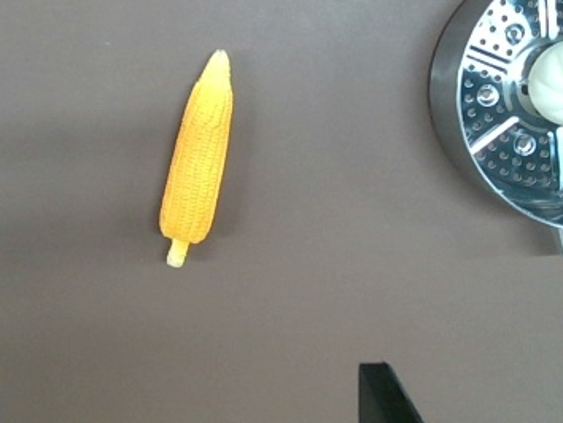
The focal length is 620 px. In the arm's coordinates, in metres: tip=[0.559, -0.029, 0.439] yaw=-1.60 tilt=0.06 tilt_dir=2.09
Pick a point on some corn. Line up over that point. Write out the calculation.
Corn: at (201, 148)
Going straight down, the gripper lands at: (229, 144)
Offset right in the image ≈ -0.024 m
Offset up in the image ≈ 0.002 m
Image right, in the arm's axes = (cos(yaw), sin(yaw)) = (cos(-1.60), sin(-1.60)) = (-0.029, -1.000)
Image up, in the arm's axes = (-sin(yaw), cos(yaw)) = (1.000, -0.029)
Move = offset right × image right + offset up × image up = -0.024 × (-0.029, -1.000) + 0.002 × (1.000, -0.029) = (0.003, 0.024) m
Goal = tip + move = (0.559, -0.029) + (0.003, 0.024) = (0.562, -0.005) m
Length of the move = √(0.003² + 0.024²) = 0.024 m
Lined up to begin with (within 0.02 m)? 0.024 ≥ 0.02, so no
